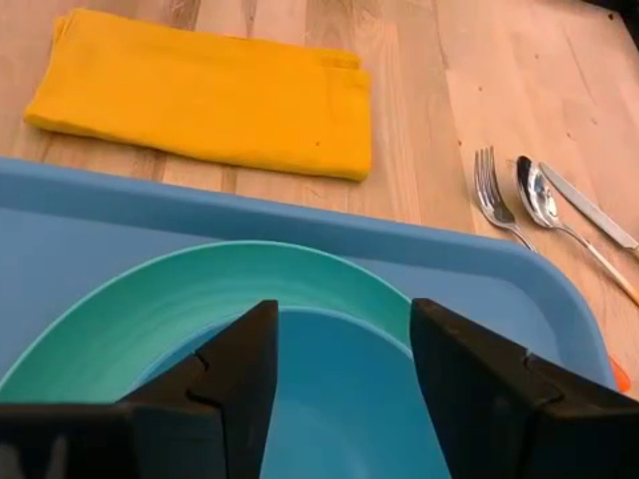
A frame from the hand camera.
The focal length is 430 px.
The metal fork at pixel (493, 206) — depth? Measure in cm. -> 34.9
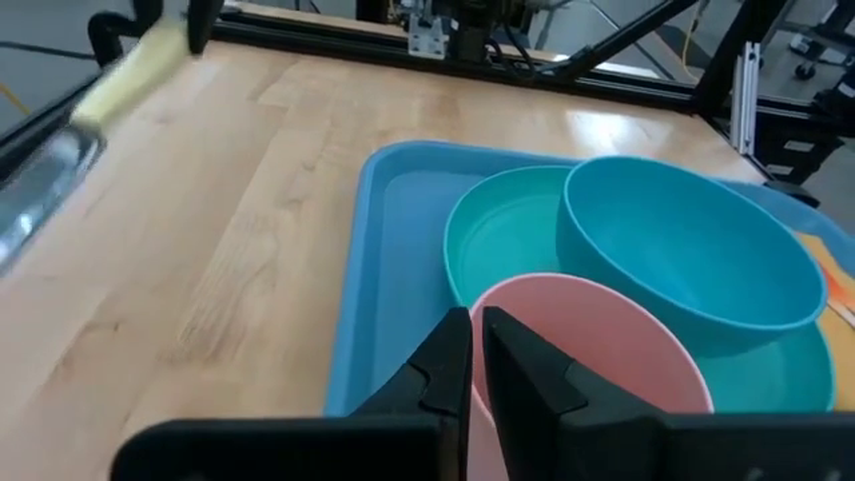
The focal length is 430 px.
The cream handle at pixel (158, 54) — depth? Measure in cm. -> 21.8
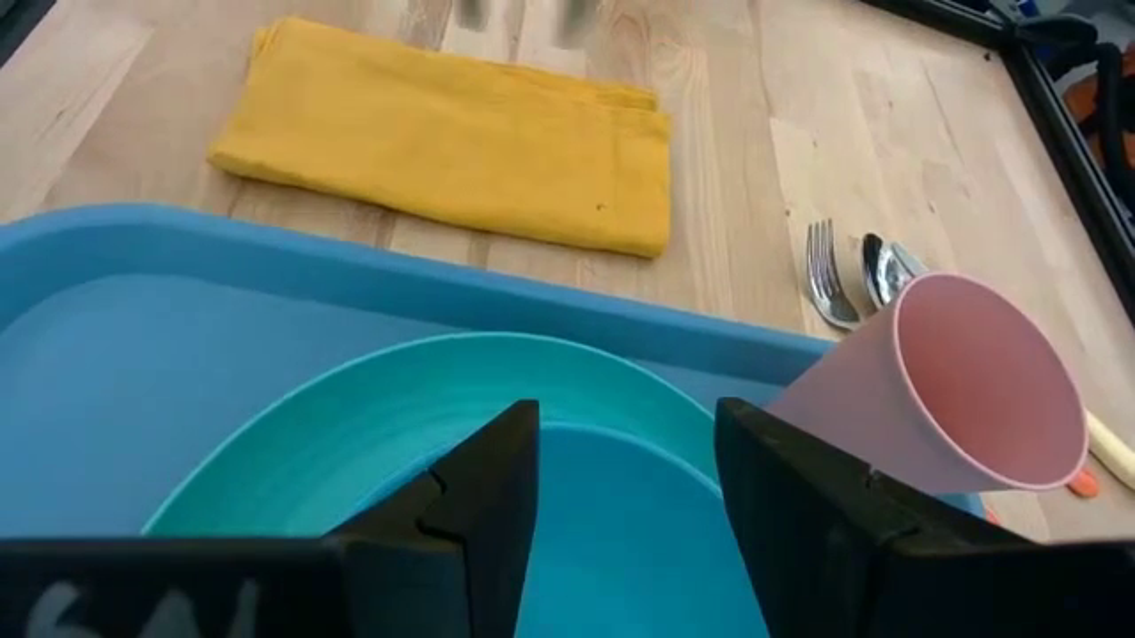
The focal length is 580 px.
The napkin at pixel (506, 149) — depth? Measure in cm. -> 32.0
